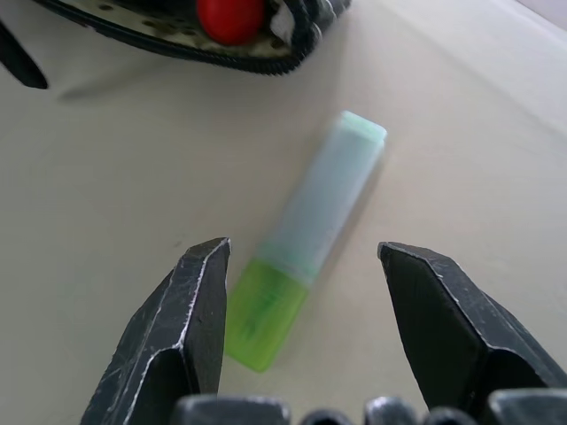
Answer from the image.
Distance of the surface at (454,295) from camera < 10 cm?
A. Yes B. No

A

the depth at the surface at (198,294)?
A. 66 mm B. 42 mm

A

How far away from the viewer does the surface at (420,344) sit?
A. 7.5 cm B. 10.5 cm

A

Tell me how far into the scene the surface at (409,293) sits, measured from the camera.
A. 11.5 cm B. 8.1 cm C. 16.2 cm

B

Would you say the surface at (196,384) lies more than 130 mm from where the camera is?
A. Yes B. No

B

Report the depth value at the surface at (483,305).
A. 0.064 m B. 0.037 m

A

